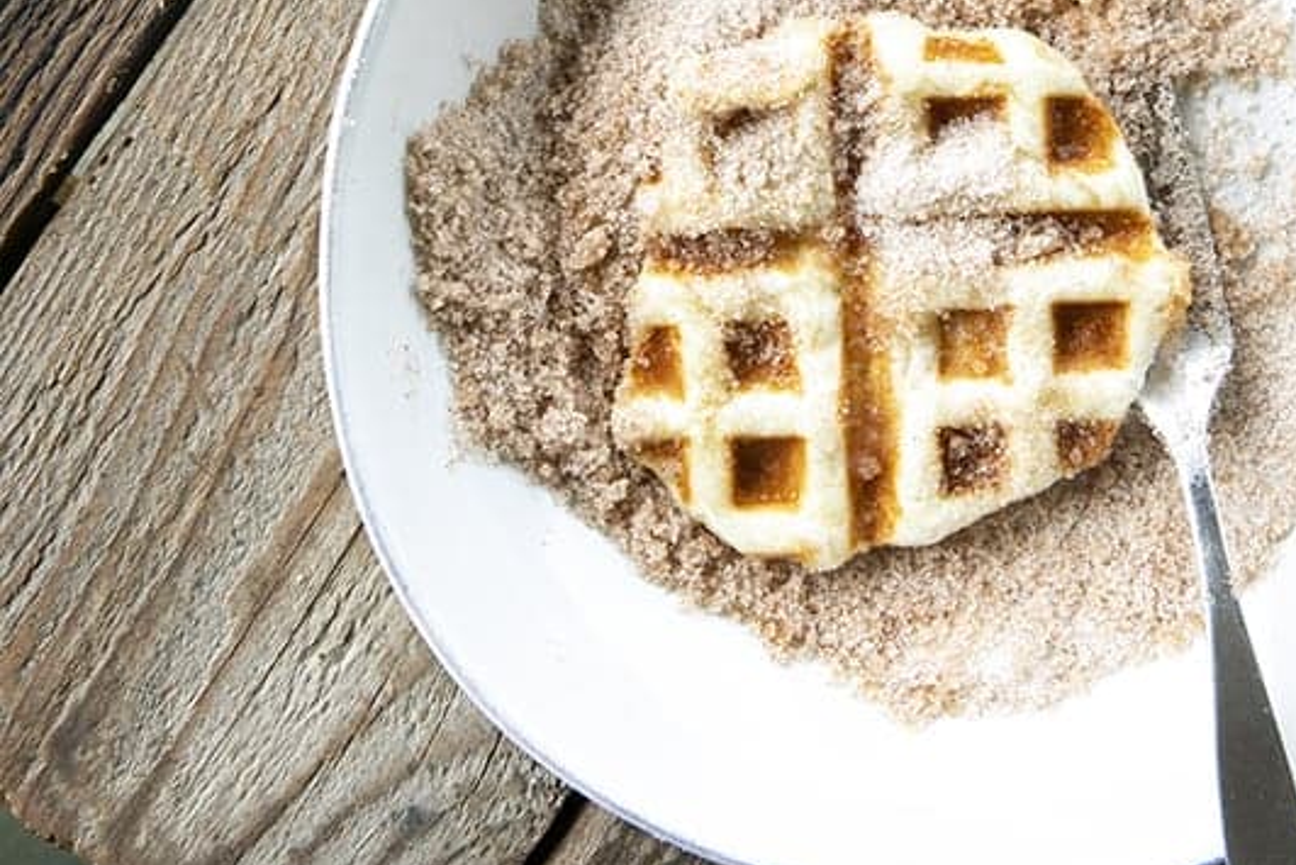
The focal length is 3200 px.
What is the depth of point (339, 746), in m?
0.545
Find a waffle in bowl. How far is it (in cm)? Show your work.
Pixel: (887, 288)
Endpoints: (668, 483), (1097, 103)
Apparent span = sqrt((1097 - 668)**2 + (483 - 103)**2) = 573 px
True span ~ 9.0 cm
Depth = focal length * true span / apparent span = 3200 * 9.0 / 573 = 50.3 cm
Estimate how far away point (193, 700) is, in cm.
54.6
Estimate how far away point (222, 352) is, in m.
0.544
